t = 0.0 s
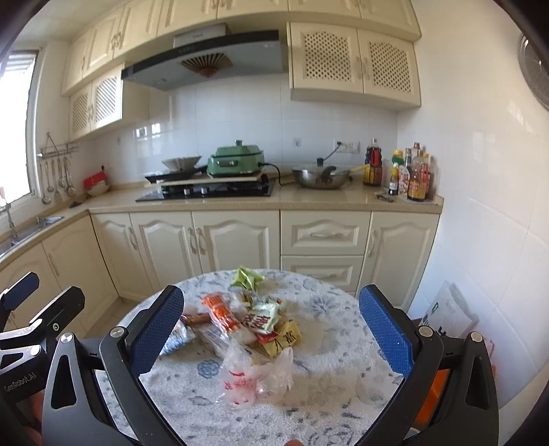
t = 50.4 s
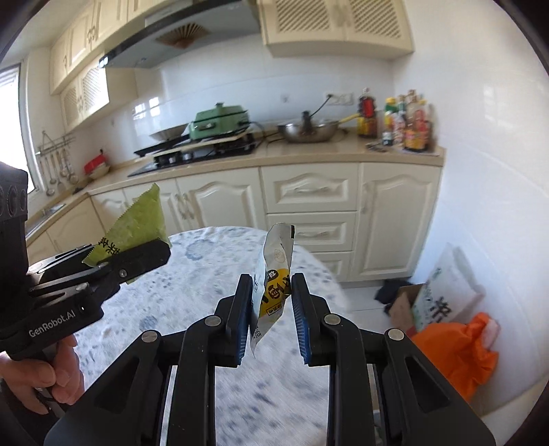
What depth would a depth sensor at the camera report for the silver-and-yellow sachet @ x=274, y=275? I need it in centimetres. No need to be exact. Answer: About 10 cm from the camera.
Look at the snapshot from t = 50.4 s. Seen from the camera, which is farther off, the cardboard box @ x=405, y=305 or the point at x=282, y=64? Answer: The point at x=282, y=64 is the more distant one.
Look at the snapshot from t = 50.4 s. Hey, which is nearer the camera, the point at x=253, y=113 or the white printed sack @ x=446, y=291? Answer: Looks like the white printed sack @ x=446, y=291.
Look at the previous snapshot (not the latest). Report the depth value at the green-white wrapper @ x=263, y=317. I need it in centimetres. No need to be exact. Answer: Looks like 35 cm.
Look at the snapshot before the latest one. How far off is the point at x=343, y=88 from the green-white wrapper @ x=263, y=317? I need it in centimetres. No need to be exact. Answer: I get 107 cm.
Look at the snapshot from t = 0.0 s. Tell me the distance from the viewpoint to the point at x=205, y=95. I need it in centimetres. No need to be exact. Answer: 121 cm from the camera.
